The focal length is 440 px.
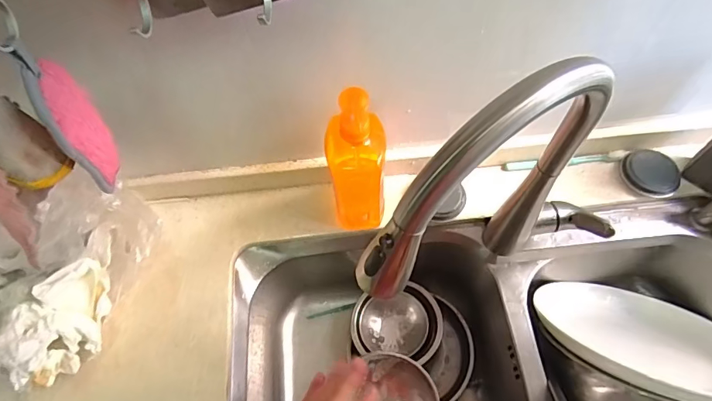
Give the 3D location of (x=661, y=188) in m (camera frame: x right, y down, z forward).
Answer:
(0.461, -0.018, 0.670)

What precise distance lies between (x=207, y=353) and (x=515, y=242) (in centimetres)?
45.1

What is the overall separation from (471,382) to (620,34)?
59.6 cm

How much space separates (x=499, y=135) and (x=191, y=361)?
0.495 meters

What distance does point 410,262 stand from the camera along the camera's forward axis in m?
0.372

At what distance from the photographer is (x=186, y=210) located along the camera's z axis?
69.4 cm

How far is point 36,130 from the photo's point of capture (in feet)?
1.111

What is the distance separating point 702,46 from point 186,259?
78.3cm

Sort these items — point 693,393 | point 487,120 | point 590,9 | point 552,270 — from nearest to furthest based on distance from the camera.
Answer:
point 487,120 < point 693,393 < point 590,9 < point 552,270

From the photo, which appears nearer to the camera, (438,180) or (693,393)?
(438,180)

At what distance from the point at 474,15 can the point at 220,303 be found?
57.6 cm

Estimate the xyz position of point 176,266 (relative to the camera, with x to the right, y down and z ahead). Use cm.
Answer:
(-26.3, 9.7, 64.9)

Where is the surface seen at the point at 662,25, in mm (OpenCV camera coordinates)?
(436, -250, 632)

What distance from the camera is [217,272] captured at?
639 mm

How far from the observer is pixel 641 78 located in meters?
0.636

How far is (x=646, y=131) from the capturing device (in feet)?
2.230

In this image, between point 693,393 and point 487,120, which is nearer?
point 487,120

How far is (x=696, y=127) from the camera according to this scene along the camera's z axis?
68.7 cm

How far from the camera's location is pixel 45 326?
0.535 m

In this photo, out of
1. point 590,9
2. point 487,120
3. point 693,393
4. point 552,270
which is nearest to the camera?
point 487,120

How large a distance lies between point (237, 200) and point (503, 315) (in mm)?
442

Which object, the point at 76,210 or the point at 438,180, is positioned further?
the point at 76,210

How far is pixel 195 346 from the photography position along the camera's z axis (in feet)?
1.944
